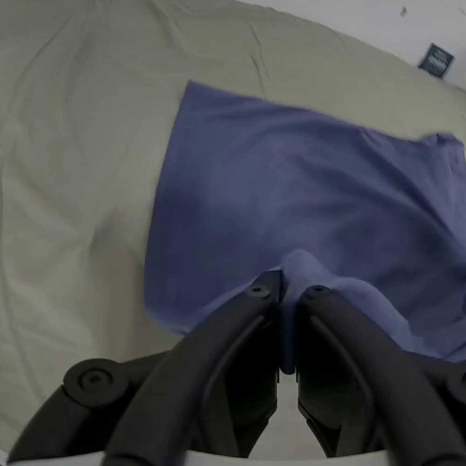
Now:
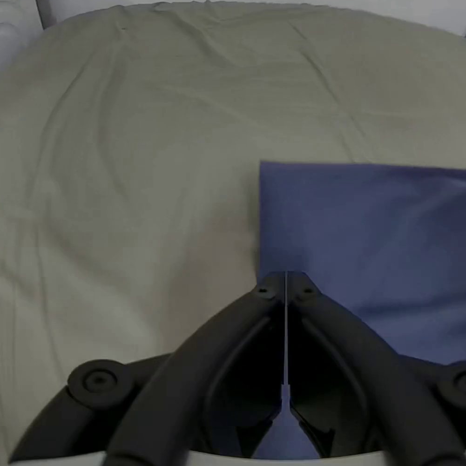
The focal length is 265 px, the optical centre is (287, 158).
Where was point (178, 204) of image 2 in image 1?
[119, 157]
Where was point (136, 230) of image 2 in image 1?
[84, 172]
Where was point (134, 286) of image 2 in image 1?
[76, 214]
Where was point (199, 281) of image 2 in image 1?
[125, 216]
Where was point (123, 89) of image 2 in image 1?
[91, 58]
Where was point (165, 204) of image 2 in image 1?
[110, 156]
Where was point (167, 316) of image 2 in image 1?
[97, 238]
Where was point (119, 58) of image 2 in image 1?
[92, 29]
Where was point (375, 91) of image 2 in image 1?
[302, 98]
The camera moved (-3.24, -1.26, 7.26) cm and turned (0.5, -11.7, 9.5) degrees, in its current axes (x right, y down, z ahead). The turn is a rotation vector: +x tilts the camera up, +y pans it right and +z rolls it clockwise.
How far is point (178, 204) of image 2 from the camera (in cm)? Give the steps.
Match in image 1: (119, 157)
Lens distortion: too large to triangulate
Depth ~ 22.2 cm
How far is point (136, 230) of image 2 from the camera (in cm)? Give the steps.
Match in image 1: (84, 172)
Lens distortion: too large to triangulate
Depth ~ 20.0 cm
